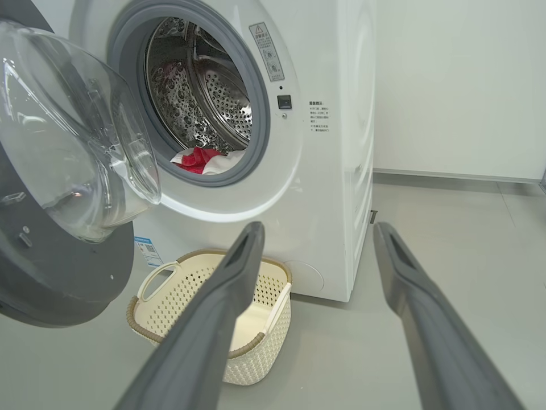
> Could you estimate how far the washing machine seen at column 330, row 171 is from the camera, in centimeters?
46.3
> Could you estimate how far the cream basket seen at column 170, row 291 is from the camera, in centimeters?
62.4
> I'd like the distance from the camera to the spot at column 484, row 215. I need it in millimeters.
821
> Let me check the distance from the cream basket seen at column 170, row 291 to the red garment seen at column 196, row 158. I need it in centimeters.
29.4
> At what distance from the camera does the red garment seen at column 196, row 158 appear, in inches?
25.1
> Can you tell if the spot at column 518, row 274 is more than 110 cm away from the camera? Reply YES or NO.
NO
